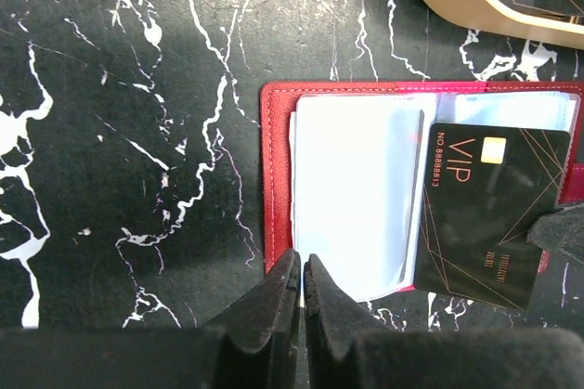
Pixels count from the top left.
Q1. Next: overall length of the black credit card at (495, 166). Round it.
A1. approx. 0.08 m

Q2. the depth at the black credit card at (495, 166)? Round it.
A2. approx. 0.17 m

Q3. What's the range from the camera to the red card holder at (279, 97)? Round it.
A3. approx. 0.16 m

